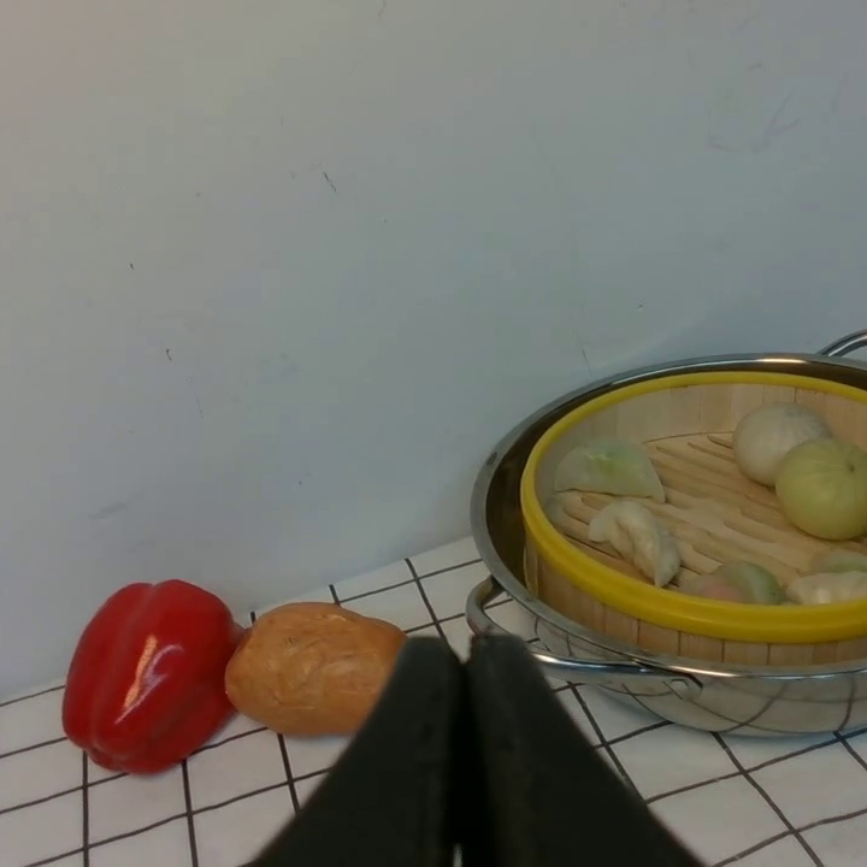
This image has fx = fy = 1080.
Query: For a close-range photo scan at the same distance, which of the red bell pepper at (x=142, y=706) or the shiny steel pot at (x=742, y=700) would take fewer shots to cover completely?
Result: the red bell pepper
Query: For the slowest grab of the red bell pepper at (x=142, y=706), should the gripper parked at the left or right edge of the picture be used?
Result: right
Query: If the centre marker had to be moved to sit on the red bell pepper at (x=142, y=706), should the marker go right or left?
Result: left
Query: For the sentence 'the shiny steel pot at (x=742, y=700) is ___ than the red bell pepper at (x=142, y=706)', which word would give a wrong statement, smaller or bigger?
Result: smaller
